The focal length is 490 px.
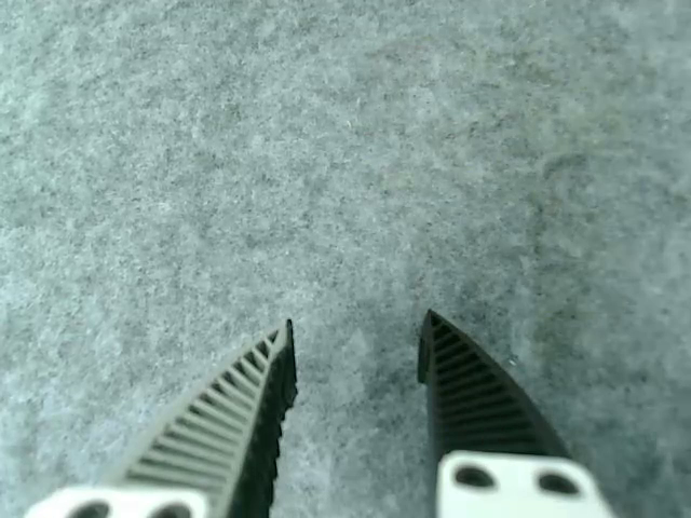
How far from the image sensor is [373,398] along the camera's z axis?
13.4 centimetres

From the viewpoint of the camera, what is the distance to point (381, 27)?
0.534 ft

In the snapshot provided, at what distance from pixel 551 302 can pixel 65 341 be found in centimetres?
14.7

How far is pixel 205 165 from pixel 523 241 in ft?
0.338

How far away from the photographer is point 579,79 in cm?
14.5

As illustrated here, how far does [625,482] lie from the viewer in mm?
118

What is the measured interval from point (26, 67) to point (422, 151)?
157mm

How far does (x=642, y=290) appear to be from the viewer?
128 mm

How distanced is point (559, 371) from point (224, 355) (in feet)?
0.305

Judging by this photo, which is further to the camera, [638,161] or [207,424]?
[638,161]

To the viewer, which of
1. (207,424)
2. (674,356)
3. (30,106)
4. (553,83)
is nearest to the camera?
(207,424)

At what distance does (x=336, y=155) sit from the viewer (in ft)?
0.506

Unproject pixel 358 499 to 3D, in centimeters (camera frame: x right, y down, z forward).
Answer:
(0.4, 6.2, 12.8)

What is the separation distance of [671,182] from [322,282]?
10.0 cm

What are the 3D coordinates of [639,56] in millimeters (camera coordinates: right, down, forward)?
(87, -60, 143)

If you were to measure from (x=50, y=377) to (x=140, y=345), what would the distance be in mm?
31

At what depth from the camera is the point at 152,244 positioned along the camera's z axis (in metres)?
0.159

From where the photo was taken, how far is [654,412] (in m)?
0.120

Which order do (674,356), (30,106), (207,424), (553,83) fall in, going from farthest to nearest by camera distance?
(30,106), (553,83), (674,356), (207,424)

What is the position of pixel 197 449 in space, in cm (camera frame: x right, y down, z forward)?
(-2.5, 3.3, 8.4)

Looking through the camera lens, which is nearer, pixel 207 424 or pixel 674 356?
pixel 207 424

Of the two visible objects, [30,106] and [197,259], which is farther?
[30,106]

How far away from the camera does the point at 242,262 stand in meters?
0.151
